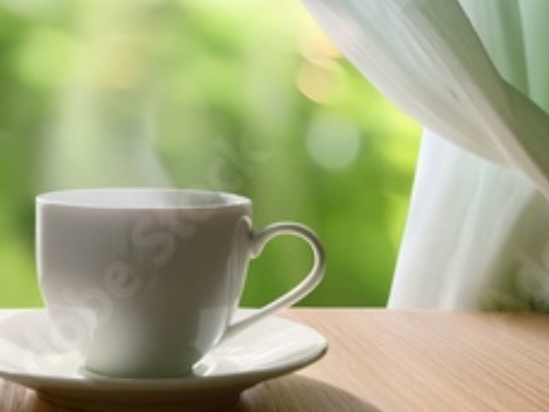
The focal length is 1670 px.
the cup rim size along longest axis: 8.6 cm
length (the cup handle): 5.2 cm
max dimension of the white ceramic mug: 10.6 cm
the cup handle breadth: 2.9 cm
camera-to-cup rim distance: 67.8 cm
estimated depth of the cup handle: 65.2 cm
